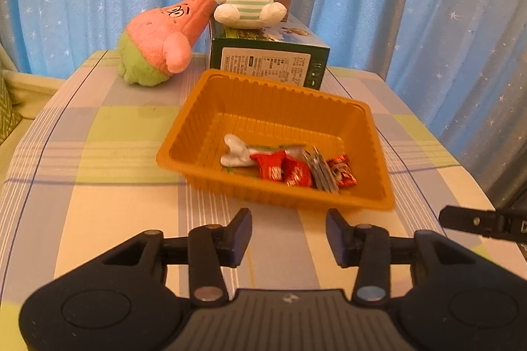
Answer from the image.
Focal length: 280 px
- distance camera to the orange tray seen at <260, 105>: 442 millimeters.
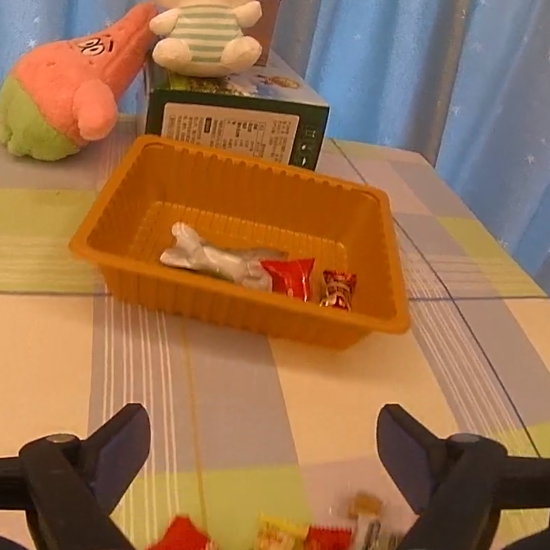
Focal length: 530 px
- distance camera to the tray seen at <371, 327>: 396 millimeters.
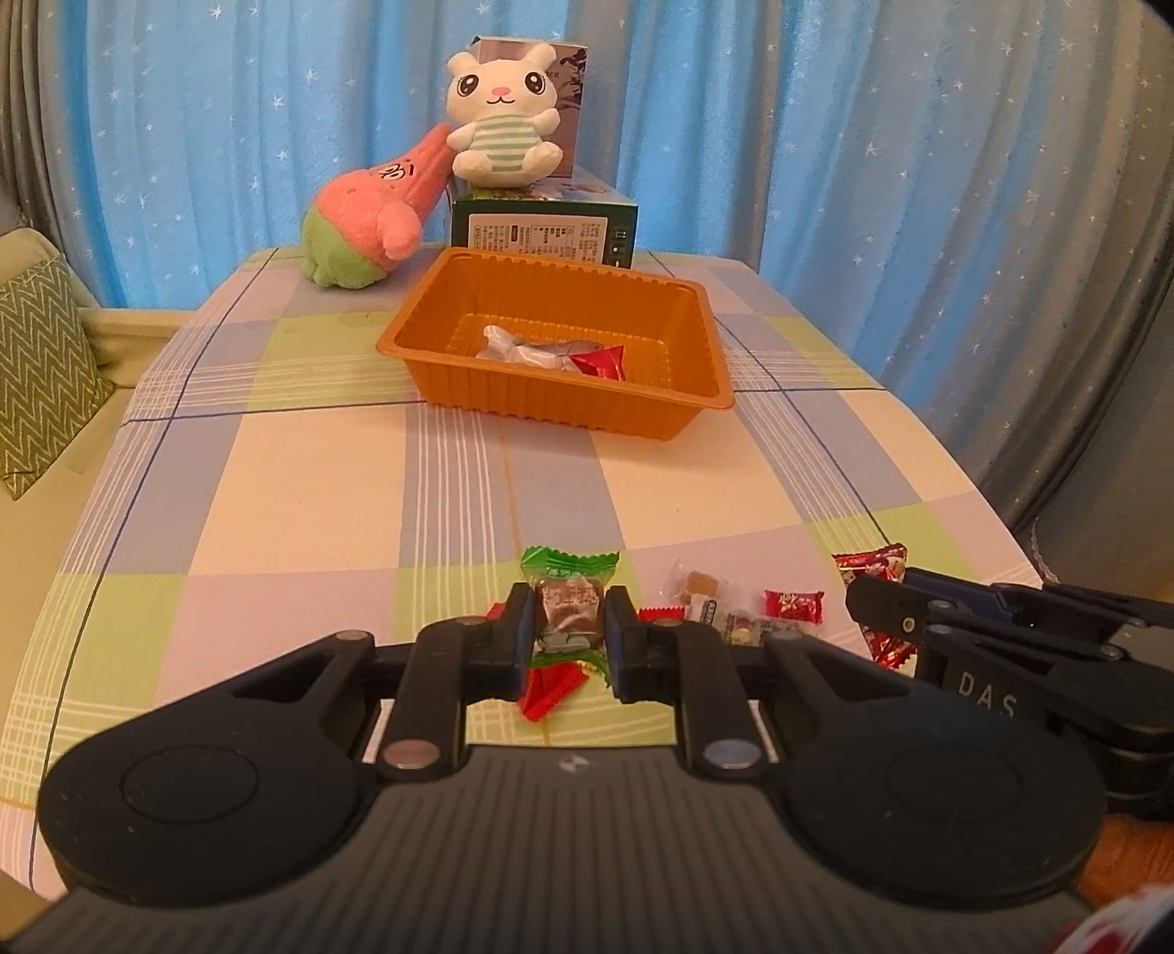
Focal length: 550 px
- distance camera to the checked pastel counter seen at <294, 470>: 372 millimeters.
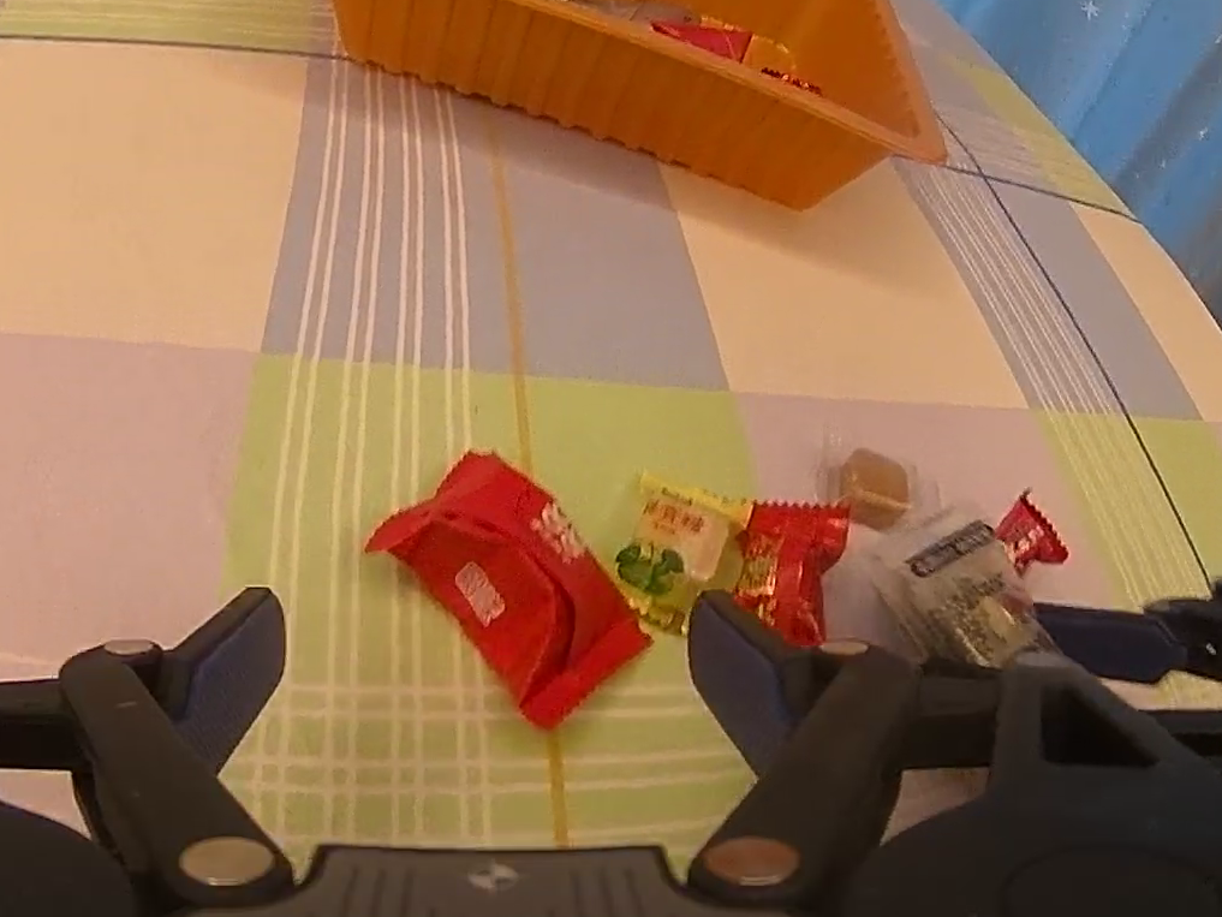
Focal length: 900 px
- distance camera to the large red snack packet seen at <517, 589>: 196 millimeters.
